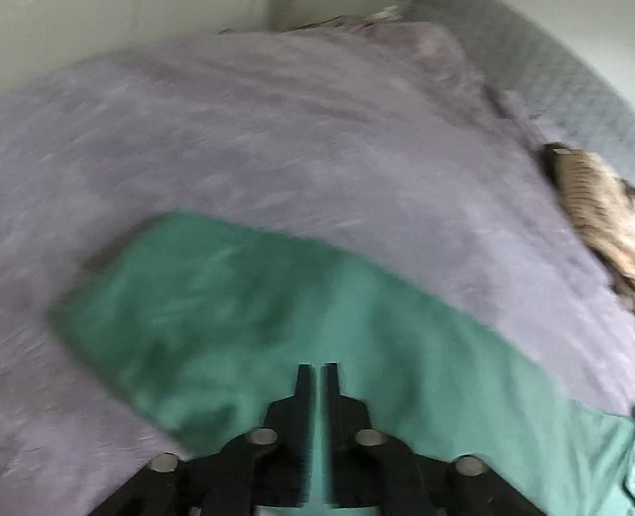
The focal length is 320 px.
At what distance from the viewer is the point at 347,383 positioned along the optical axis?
0.572ft

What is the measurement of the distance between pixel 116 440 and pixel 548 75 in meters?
1.696

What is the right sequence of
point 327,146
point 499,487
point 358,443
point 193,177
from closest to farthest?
point 499,487
point 358,443
point 193,177
point 327,146

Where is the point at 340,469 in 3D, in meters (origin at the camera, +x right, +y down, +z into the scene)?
(0.006, 0.054, 0.069)

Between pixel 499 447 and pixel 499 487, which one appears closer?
pixel 499 487

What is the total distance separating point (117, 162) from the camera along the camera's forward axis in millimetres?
236

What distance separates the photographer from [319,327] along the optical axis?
192mm

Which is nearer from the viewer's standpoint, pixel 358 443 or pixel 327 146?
pixel 358 443

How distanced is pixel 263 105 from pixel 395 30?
0.976 meters

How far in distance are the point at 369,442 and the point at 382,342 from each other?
0.437 feet

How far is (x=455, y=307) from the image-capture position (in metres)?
0.244

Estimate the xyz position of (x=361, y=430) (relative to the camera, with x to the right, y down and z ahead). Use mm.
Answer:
(12, 46, 78)

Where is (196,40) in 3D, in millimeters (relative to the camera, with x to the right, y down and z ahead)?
(-229, -425, 486)

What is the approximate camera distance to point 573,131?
103.2 centimetres

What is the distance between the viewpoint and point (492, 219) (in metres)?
0.376

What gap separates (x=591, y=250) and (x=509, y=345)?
571mm

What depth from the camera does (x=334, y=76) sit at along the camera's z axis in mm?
510

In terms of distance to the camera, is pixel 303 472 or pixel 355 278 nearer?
pixel 303 472

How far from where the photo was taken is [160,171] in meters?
0.241

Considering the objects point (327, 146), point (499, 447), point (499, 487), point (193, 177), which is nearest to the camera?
point (499, 487)

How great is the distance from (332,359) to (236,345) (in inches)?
2.20

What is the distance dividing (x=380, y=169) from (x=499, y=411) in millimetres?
262

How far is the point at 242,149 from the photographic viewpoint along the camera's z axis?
28.1 cm
